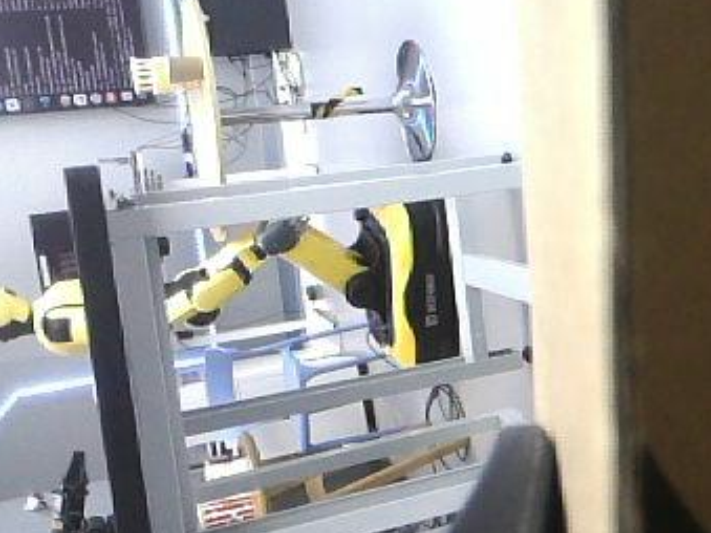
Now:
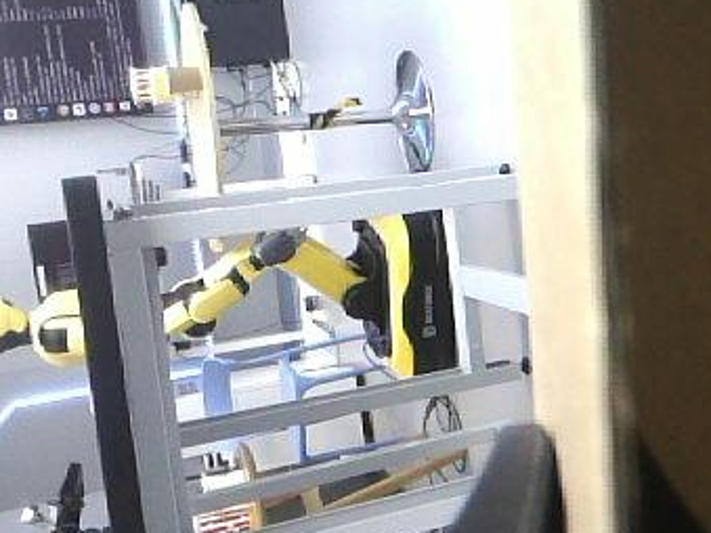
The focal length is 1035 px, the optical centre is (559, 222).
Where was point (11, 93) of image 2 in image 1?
[12, 83]
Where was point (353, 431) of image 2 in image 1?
[356, 419]
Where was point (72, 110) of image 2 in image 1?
[73, 100]
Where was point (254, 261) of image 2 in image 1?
[256, 250]
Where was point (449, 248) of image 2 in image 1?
[451, 237]
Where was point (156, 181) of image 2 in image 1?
[158, 171]
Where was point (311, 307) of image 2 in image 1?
[313, 296]
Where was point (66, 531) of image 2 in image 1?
[70, 520]
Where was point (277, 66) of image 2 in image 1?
[279, 55]
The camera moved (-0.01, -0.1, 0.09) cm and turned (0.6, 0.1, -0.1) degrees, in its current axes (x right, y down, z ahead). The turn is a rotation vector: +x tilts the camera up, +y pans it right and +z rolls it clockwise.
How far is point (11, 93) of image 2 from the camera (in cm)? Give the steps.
In image 1: (12, 83)
Lens distortion: small
Without the rotation = (12, 83) rotated by (-0.6, -0.1, 0.1) degrees = (11, 93)
Disparity in x = 11 − 11 = 0 px, too small to triangulate
Depth by eye ≈ 438.7 cm
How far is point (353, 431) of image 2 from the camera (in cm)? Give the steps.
In image 1: (356, 419)
Lens distortion: small
Without the rotation = (356, 419) rotated by (-0.6, -0.1, 0.1) degrees = (353, 430)
Disparity in y = 430 − 431 = -1 px, too small to triangulate
Depth by eye ≈ 300.7 cm
